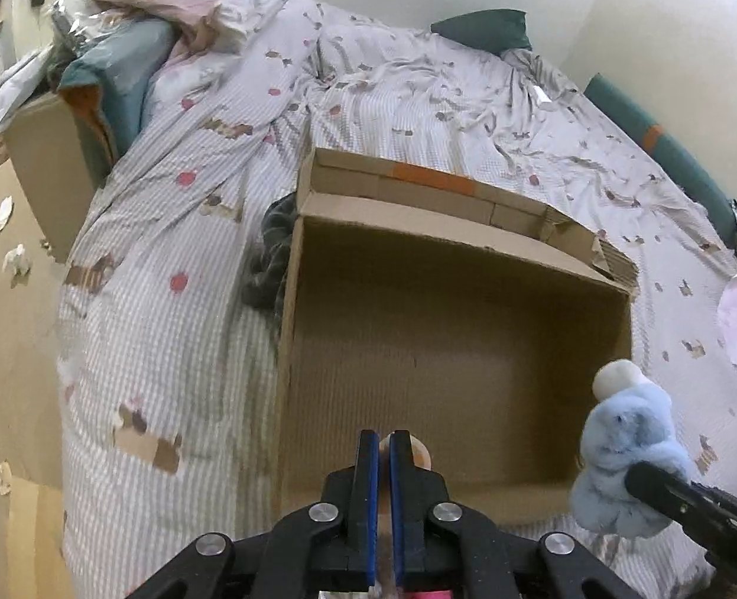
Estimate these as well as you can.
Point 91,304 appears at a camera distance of 0.323m.
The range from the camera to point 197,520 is 0.216m.
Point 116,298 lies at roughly 0.310m from the camera.
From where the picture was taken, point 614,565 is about 0.239m away.
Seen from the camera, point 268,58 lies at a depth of 0.595m.
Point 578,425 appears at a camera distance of 0.299m.
